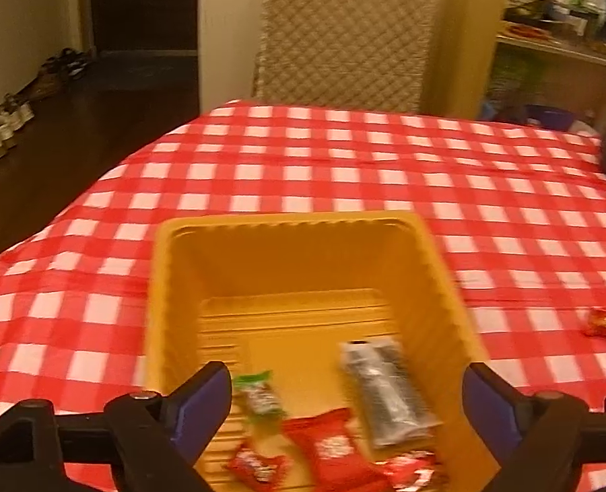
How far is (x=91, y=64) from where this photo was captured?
2856 mm

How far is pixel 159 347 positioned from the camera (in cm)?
29.6

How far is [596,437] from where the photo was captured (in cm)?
7.9

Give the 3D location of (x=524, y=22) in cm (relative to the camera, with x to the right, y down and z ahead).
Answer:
(56.4, -58.5, 111.8)

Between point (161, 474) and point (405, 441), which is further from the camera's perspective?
point (405, 441)

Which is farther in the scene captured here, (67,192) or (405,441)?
(67,192)

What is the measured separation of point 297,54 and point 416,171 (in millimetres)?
737

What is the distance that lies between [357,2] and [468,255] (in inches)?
34.95

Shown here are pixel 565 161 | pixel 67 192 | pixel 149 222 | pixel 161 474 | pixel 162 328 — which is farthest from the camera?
pixel 67 192

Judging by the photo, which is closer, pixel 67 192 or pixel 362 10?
pixel 362 10

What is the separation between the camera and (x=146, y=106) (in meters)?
2.41

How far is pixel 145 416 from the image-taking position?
0.299 feet

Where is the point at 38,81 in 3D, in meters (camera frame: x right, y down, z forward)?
(-1.496, -0.909, 2.417)

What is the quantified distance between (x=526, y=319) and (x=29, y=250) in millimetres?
483

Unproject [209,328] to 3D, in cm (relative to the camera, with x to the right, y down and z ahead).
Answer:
(-7.4, 6.4, 38.9)

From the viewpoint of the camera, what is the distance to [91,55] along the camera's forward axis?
9.481 feet

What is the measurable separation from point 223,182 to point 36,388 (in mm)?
302

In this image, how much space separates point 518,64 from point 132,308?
1.38 meters

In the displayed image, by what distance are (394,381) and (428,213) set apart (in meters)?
0.24

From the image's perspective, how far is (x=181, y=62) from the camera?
2.87 m

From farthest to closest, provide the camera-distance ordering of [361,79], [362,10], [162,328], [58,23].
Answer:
1. [58,23]
2. [361,79]
3. [362,10]
4. [162,328]

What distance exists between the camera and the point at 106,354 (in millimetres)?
363

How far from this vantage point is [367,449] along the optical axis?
0.32 m
